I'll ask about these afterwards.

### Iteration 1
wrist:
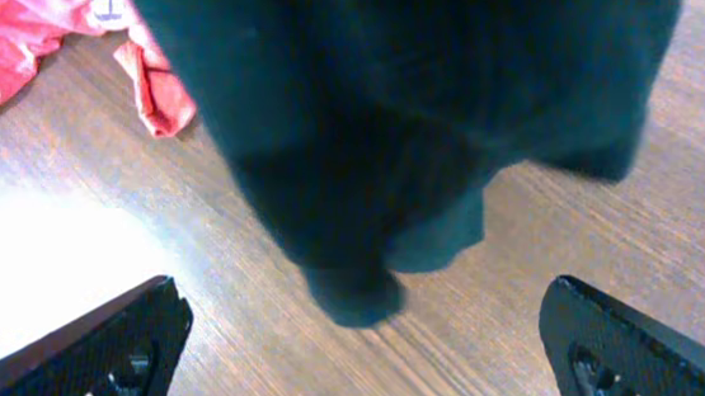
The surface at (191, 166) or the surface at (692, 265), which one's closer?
The surface at (692, 265).

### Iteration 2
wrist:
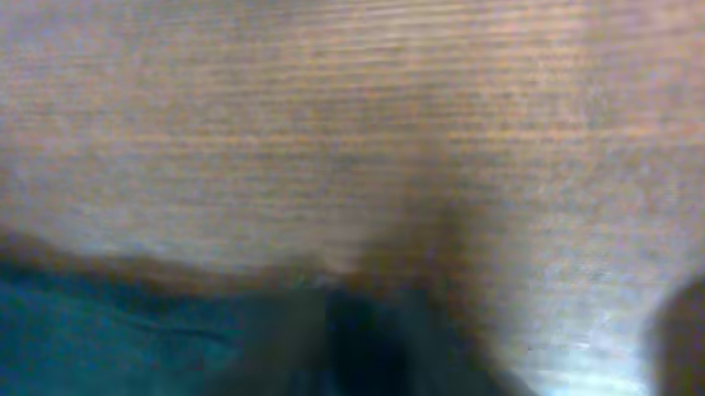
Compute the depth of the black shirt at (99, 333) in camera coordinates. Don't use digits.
Eleven centimetres.
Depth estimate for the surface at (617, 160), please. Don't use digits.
Nine centimetres.
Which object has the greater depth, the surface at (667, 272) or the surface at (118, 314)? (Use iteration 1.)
The surface at (667, 272).

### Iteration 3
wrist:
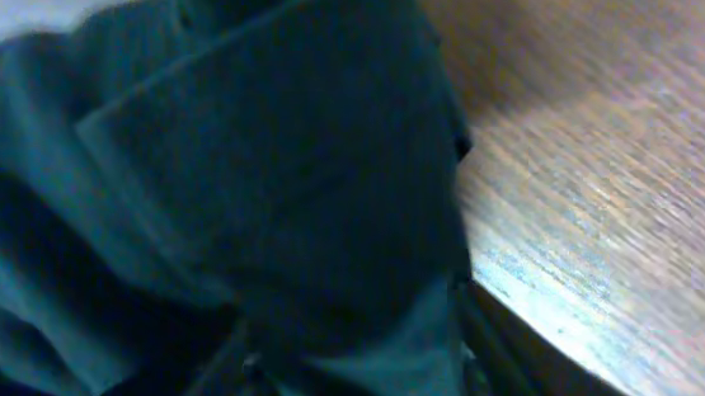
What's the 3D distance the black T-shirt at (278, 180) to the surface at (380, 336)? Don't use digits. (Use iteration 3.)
Four centimetres.
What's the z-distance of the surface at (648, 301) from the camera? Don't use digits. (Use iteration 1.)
Twenty-eight centimetres.
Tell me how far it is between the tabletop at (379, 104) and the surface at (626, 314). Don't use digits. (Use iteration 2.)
Seven centimetres.
